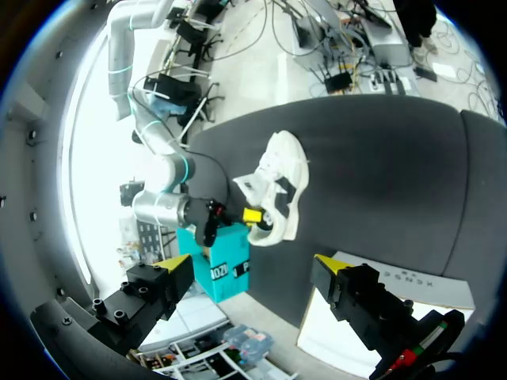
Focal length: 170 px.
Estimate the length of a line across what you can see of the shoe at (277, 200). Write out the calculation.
Real span ≈ 23.1 cm
Edge pixels: (265, 152), (287, 239)
Span in the image = √((287 - 265)² + (239 - 152)²) = 90 px
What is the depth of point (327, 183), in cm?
35.5
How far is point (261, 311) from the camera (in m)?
1.764
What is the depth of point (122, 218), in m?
2.169
